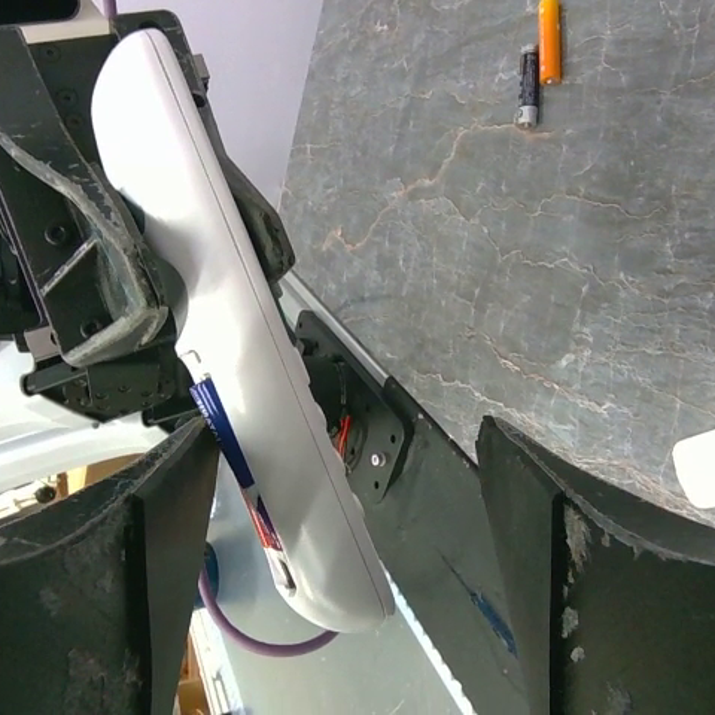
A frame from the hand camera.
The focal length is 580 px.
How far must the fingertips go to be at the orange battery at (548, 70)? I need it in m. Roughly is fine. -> 0.24
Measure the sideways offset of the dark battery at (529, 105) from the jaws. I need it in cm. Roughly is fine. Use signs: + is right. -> 10
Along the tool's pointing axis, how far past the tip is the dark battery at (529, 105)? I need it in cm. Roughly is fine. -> 22
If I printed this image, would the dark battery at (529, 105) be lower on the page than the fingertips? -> no
